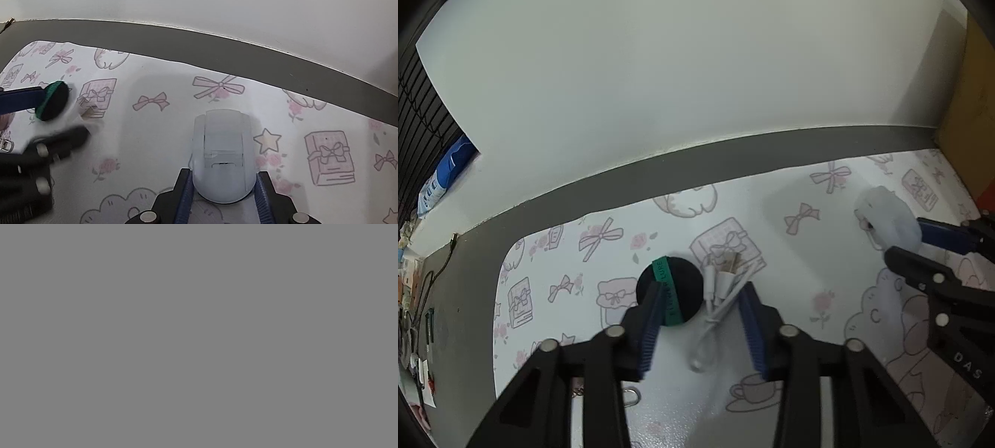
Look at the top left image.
Need the farther of the white mouse near x=223, y=159 and the patterned mat near x=151, y=110 from the camera.
=> The patterned mat.
Any idea how wide the white mouse near x=223, y=159 is?
=> 1.5 inches.
Quick check: how far is the white mouse near x=223, y=159 from the patterned mat near x=151, y=110?
=> 2.7 inches.
